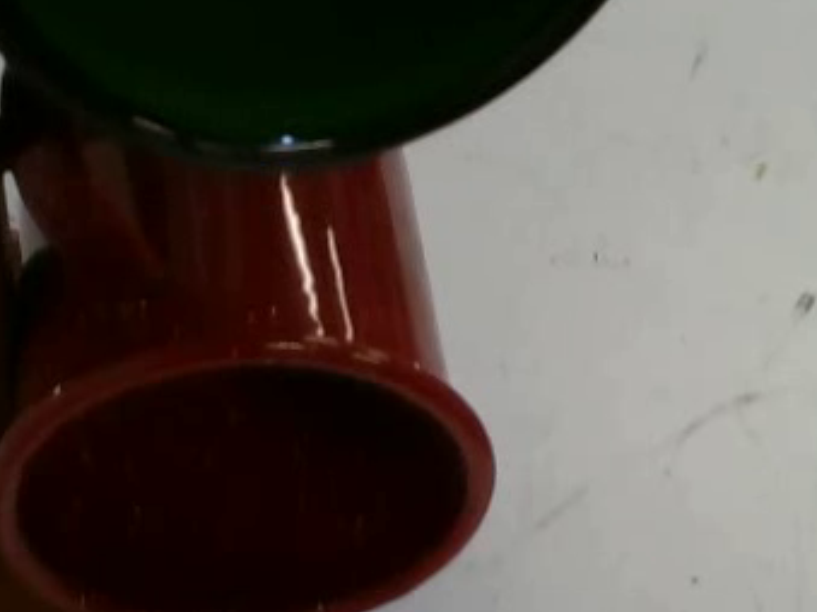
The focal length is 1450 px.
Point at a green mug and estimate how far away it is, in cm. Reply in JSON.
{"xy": [247, 49], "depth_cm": 19.2}
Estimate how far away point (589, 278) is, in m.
0.428
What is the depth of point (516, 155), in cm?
44.7
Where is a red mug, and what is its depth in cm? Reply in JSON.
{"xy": [242, 451], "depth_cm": 34.2}
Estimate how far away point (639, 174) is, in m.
0.448
